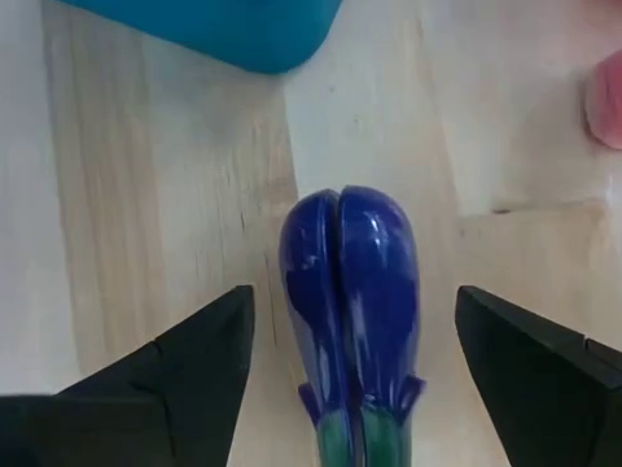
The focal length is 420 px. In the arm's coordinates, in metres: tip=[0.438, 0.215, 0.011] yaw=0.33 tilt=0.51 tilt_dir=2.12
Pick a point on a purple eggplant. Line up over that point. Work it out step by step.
Purple eggplant: pixel (349, 305)
Spot straight below the gripper: (366, 304)
Offset right in the picture ≈ -0.003 m
Offset up in the picture ≈ 0.001 m
Picture right, in the arm's axes = (cos(yaw), sin(yaw)) = (cos(0.33), sin(0.33)) = (0.946, 0.324)
Picture up, in the arm's axes = (-sin(yaw), cos(yaw)) = (-0.324, 0.946)
Move = offset right * picture right + offset up * picture up = -0.003 * (0.946, 0.324) + 0.001 * (-0.324, 0.946) = (-0.003, 0.000) m
Target = tip + move = (0.438, 0.215) + (-0.003, 0.000) = (0.435, 0.215) m
Distance to move = sqrt((-0.003)^2 + 0.000^2) = 0.003 m
Already lined up (within 0.02 m)? 0.003 < 0.02, so yes
